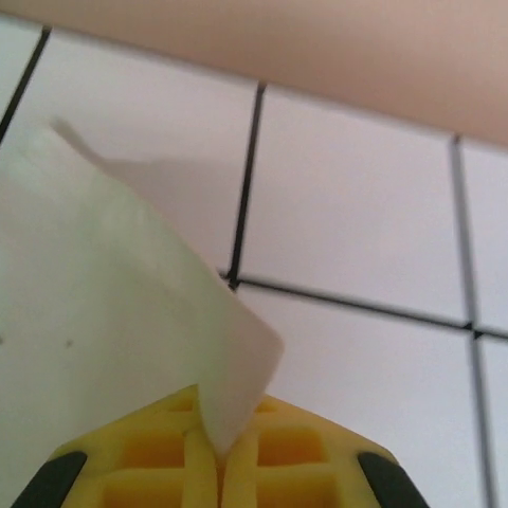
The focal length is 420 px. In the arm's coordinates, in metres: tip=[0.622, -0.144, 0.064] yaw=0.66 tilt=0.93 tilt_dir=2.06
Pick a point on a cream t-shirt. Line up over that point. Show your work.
Cream t-shirt: at (53, 349)
Going straight down, the gripper lands at: (182, 423)
Offset right in the image ~ -0.043 m
Offset up in the image ~ 0.022 m
Image right, in the arm's axes = (cos(yaw), sin(yaw)) = (cos(0.66), sin(0.66)) = (0.790, 0.613)
Image up, in the arm's axes = (-sin(yaw), cos(yaw)) = (-0.613, 0.790)
Move = offset right * image right + offset up * image up = -0.043 * (0.790, 0.613) + 0.022 * (-0.613, 0.790) = (-0.047, -0.009) m
Goal = tip + move = (0.622, -0.144) + (-0.047, -0.009) = (0.575, -0.153) m
Length of the move = sqrt((-0.047)**2 + (-0.009)**2) = 0.048 m
Already lined up (within 0.02 m)? 0.048 >= 0.02, so no
